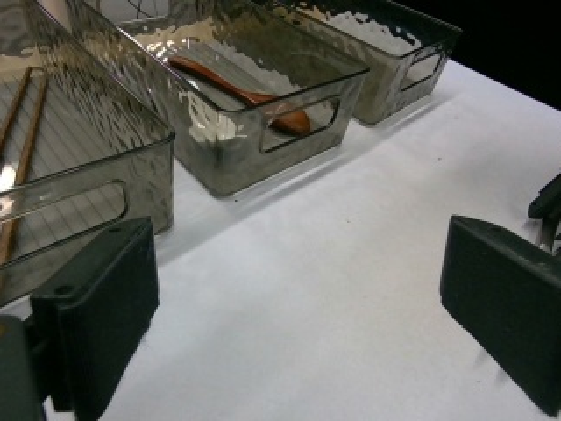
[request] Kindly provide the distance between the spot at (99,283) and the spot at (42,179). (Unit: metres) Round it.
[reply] 0.13
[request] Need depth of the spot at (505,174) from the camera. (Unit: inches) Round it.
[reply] 15
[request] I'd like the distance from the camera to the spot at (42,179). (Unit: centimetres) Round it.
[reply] 17
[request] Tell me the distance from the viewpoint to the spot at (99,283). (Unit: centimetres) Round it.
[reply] 7
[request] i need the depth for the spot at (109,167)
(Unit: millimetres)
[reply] 191
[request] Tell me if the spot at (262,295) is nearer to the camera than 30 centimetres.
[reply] Yep.
